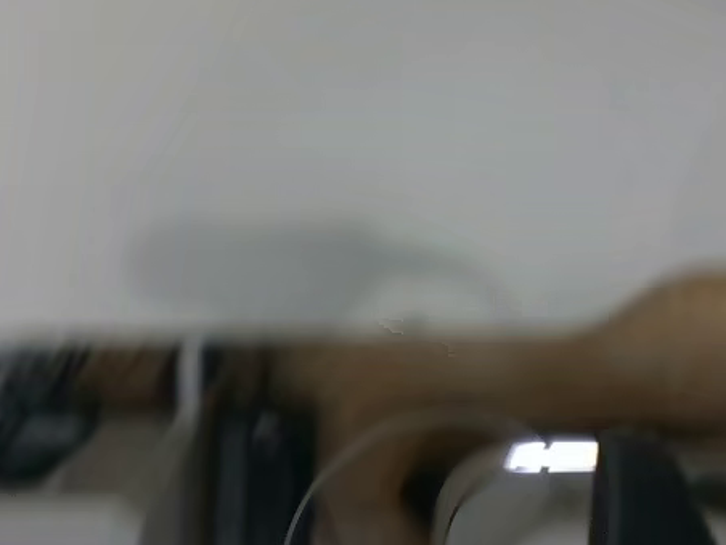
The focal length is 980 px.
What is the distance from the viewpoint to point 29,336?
0.400 metres

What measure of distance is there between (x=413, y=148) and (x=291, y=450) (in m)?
0.955

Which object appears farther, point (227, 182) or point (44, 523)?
point (44, 523)

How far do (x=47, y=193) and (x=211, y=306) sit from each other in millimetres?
79

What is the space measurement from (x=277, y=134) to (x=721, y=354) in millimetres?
1075

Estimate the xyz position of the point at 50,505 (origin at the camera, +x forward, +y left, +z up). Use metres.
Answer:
(0.851, 0.263, -0.197)

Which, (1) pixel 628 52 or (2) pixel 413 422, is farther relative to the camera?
(2) pixel 413 422

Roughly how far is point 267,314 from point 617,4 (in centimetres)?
19.9

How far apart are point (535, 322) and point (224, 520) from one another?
0.982 m

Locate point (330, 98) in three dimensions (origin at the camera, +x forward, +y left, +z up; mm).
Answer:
(412, 14, 72)

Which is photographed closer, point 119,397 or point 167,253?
point 167,253

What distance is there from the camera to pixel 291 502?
131.6 cm

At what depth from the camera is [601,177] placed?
1.375ft

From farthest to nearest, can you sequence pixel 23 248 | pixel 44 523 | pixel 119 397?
pixel 119 397 → pixel 44 523 → pixel 23 248

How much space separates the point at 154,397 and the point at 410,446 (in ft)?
1.125

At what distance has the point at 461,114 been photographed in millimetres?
415

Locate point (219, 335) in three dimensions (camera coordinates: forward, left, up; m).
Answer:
(0.403, 0.058, -0.026)

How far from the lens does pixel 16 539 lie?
0.838 m

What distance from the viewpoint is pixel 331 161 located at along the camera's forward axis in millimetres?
412

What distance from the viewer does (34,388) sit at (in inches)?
50.94

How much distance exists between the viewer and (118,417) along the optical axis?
1305 millimetres

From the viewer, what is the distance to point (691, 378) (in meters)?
1.332

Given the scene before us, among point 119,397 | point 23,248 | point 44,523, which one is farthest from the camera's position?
point 119,397
